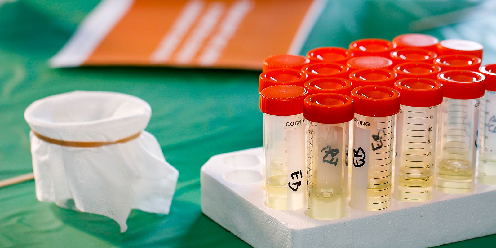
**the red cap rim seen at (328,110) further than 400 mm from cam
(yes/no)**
Yes

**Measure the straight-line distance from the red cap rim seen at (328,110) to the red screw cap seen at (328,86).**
~57 mm

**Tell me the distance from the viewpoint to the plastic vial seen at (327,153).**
~581 mm

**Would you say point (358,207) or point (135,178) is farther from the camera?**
Point (135,178)

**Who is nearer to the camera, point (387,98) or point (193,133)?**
Point (387,98)

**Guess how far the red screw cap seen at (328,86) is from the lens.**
~615 mm

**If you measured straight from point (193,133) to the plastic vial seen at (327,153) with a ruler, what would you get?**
~316 mm

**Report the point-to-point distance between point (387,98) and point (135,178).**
~241 mm

